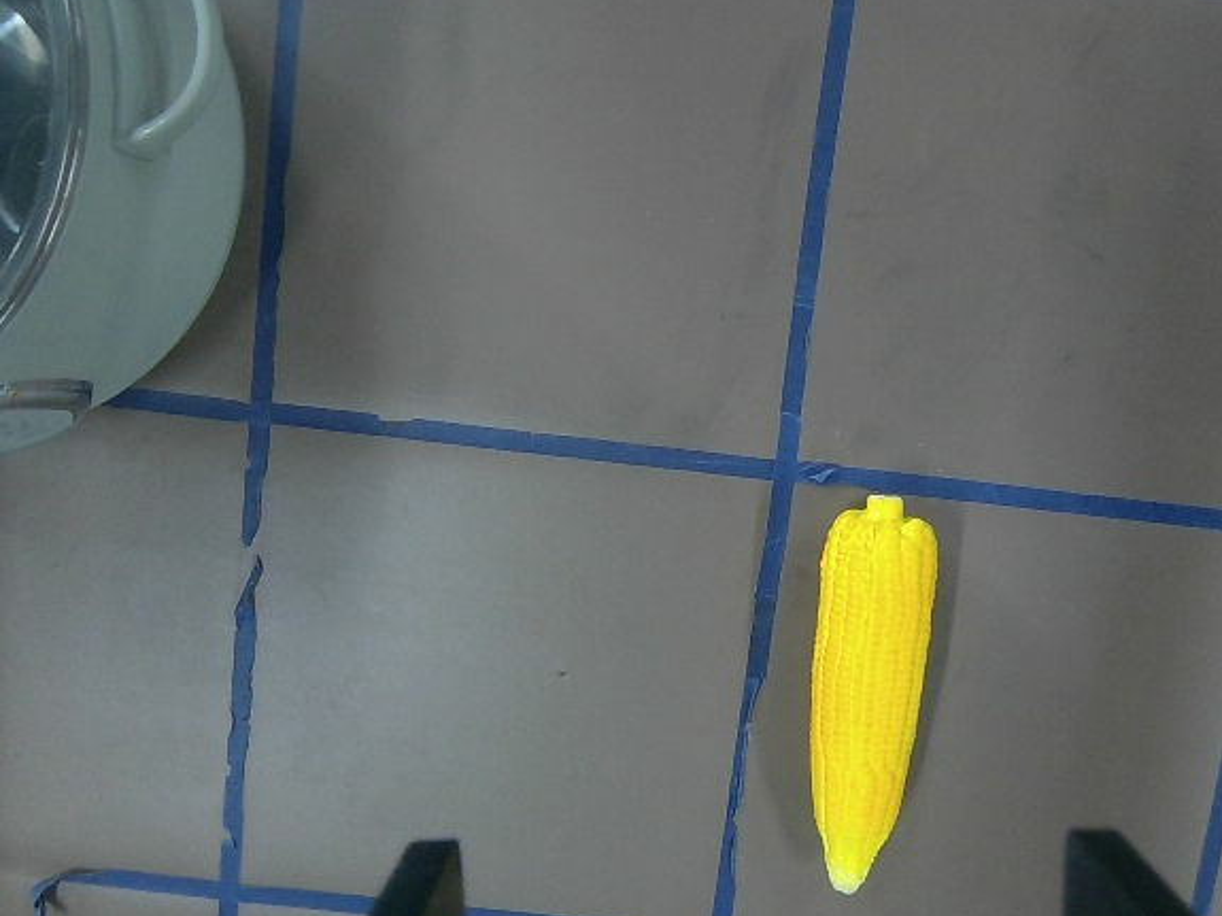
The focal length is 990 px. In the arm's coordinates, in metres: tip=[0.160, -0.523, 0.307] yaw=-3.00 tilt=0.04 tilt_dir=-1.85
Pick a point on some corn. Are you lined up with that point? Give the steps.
Corn: at (876, 600)
Where the gripper would land: (704, 583)
Offset right in the image ≈ 0.071 m
Offset up in the image ≈ -0.002 m
Image right, in the arm's axes = (cos(yaw), sin(yaw)) = (cos(-3.00), sin(-3.00)) = (-0.990, -0.141)
Image up, in the arm's axes = (-sin(yaw), cos(yaw)) = (0.141, -0.990)
Move = offset right * image right + offset up * image up = 0.071 * (-0.990, -0.141) + (-0.002) * (0.141, -0.990) = (-0.071, -0.008) m
New position = tip + move = (0.160, -0.523) + (-0.071, -0.008) = (0.089, -0.531) m
Distance to move = sqrt((-0.071)^2 + (-0.008)^2) = 0.071 m
Lined up (within 0.02 m)? 0.071 >= 0.02, so no
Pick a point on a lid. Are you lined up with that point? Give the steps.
Lid: at (35, 94)
Where the gripper would land: (704, 583)
Offset right in the image ≈ -0.266 m
Offset up in the image ≈ 0.213 m
Image right, in the arm's axes = (cos(yaw), sin(yaw)) = (cos(-3.00), sin(-3.00)) = (-0.990, -0.141)
Image up, in the arm's axes = (-sin(yaw), cos(yaw)) = (0.141, -0.990)
Move = offset right * image right + offset up * image up = -0.266 * (-0.990, -0.141) + 0.213 * (0.141, -0.990) = (0.293, -0.173) m
New position = tip + move = (0.160, -0.523) + (0.293, -0.173) = (0.453, -0.696) m
Distance to move = sqrt(0.293^2 + (-0.173)^2) = 0.340 m
Lined up (within 0.02 m)? 0.340 >= 0.02, so no
